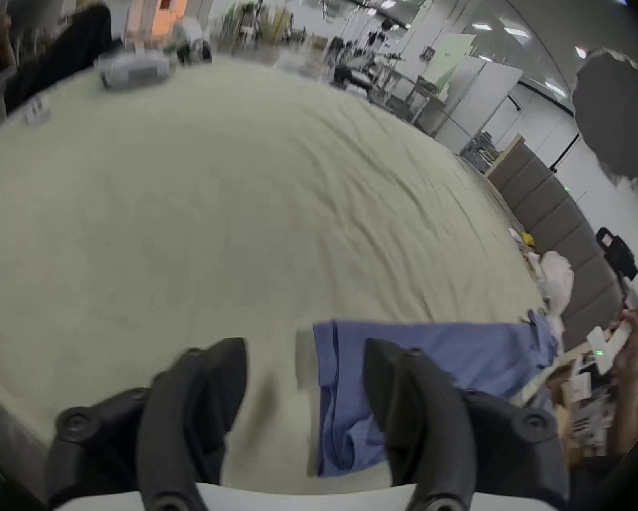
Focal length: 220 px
Find which of the spot at pixel (455, 90) and the spot at pixel (307, 228) lies farther from the camera. Reply in plain English. -> The spot at pixel (455, 90) is farther.
In terms of distance from the camera, does the spot at pixel (376, 120) exceed the spot at pixel (206, 287)? -> yes
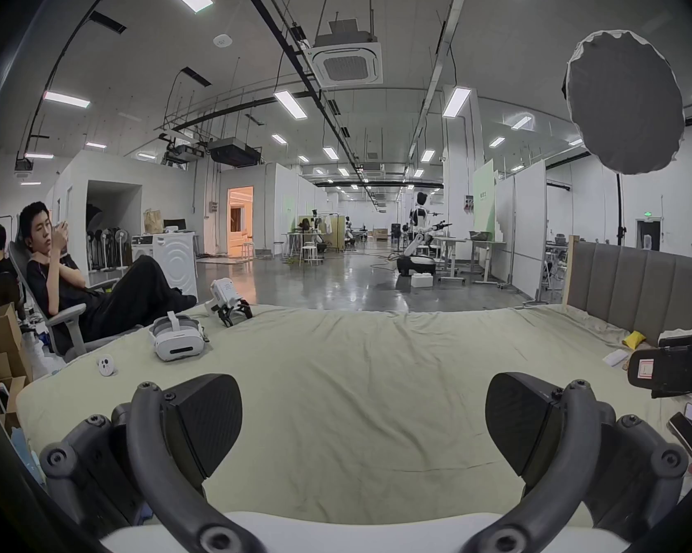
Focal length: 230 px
Find which of the spot at pixel (544, 371) and the spot at pixel (450, 179) lies farther from the camera. Reply in plain English. -> The spot at pixel (450, 179) is farther.
In terms of distance from the camera, does the spot at pixel (506, 208) exceed the spot at pixel (518, 139)? -> no
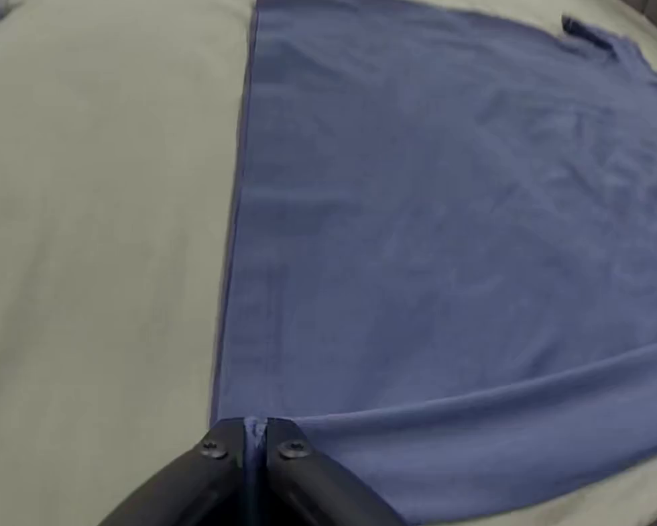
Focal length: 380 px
Find which of the spot at pixel (270, 78) and the spot at pixel (151, 185) lies farther from the camera. Reply in plain English. -> The spot at pixel (270, 78) is farther.
In terms of distance from the camera, does the spot at pixel (235, 5) exceed the spot at pixel (508, 381)? -> yes
